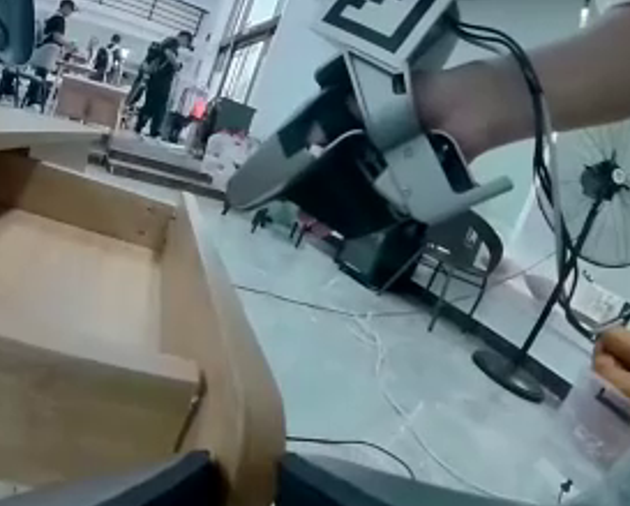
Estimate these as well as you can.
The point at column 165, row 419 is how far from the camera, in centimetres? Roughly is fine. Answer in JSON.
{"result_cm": 11}

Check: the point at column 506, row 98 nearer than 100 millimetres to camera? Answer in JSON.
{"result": false}

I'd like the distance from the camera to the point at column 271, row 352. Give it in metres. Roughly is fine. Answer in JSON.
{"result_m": 0.96}

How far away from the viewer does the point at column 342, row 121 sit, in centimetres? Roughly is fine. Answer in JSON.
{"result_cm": 23}

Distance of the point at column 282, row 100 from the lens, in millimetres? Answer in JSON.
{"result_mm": 4229}

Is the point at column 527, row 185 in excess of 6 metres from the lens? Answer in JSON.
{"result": false}

